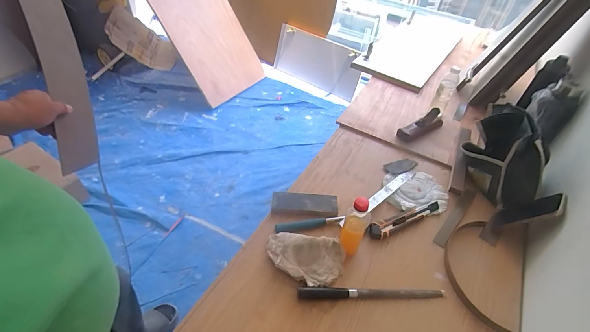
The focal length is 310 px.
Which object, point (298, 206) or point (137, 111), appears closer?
point (298, 206)

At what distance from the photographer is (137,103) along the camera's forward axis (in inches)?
84.88

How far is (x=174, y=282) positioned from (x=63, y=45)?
38.53 inches

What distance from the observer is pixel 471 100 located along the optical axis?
1.201m

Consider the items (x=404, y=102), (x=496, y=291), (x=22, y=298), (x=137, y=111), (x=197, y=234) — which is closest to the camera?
(x=22, y=298)

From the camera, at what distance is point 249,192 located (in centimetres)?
167.9

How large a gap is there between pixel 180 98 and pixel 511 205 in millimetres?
2072

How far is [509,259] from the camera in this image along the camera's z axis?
0.750 metres

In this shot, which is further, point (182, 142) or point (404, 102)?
point (182, 142)

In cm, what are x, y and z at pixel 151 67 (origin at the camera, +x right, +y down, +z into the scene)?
(-116.5, -80.1, 254.2)

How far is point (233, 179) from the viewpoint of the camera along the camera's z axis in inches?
67.67

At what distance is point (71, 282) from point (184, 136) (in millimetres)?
1798

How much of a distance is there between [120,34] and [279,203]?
227.8cm

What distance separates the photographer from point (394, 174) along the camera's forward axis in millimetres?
934

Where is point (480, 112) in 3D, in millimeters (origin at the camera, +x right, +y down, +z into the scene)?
(680, -197, 1148)

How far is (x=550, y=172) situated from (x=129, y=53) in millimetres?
2656

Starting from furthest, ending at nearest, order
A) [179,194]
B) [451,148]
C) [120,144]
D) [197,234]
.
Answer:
[120,144] → [179,194] → [197,234] → [451,148]

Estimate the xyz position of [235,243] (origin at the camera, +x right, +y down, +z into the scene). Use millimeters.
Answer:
(-271, 349, 1412)

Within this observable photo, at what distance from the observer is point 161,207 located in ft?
5.058

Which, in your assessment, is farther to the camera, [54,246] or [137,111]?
[137,111]

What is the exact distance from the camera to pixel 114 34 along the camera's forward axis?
2.317m

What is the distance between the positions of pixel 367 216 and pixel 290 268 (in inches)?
9.66

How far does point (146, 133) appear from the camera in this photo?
1.973 meters
